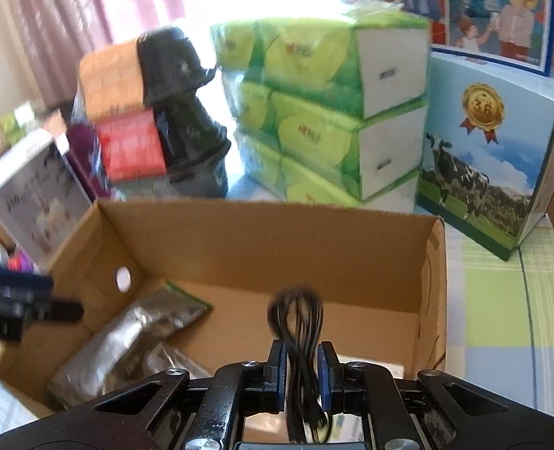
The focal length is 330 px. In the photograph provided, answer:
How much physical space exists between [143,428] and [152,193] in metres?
0.426

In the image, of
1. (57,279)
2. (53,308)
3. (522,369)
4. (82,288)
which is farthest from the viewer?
(82,288)

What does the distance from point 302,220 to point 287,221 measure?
12mm

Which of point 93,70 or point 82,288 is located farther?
point 93,70

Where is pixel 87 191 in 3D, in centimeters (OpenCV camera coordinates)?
(-30.7, -6.2, 49.0)

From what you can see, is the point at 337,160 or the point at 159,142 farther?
the point at 159,142

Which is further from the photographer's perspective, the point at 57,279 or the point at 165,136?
the point at 165,136

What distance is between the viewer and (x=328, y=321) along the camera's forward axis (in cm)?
32.0

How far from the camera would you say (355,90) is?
9.37 inches

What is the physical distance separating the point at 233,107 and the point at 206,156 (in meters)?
0.079

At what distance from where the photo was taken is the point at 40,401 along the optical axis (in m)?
0.242

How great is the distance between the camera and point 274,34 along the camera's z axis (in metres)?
0.279

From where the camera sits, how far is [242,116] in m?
0.431

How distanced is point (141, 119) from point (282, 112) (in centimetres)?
17.5

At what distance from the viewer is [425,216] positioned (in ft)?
0.731

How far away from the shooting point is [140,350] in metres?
0.287

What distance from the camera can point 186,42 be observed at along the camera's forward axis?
0.354 metres

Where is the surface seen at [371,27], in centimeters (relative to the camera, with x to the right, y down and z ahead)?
(6.4, -14.4, 20.9)

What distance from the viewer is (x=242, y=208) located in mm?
275

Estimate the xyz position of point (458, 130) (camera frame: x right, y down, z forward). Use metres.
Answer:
(0.181, -0.101, 0.303)

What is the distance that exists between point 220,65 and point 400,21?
256mm

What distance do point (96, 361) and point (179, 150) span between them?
262 mm

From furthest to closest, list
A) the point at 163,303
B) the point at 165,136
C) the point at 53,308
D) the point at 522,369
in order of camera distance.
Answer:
the point at 165,136, the point at 163,303, the point at 522,369, the point at 53,308
